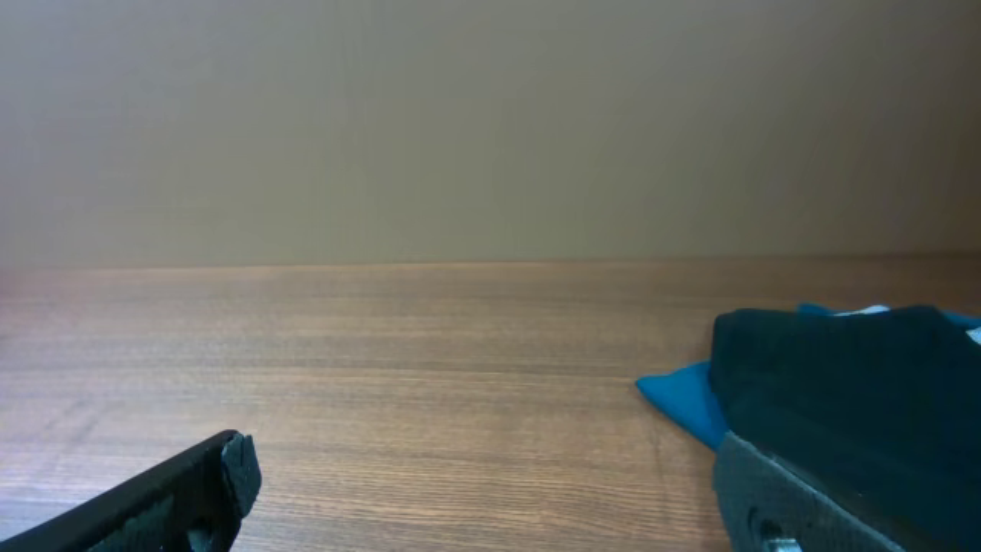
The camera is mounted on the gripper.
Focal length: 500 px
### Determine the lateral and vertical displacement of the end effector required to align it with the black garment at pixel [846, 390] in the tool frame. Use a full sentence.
It's 24.7 cm right and 14.2 cm down in the gripper's frame.

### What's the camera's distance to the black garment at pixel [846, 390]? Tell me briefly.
Roughly 33.9 cm from the viewpoint.

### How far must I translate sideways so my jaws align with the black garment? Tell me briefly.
24.7 cm right, approximately.

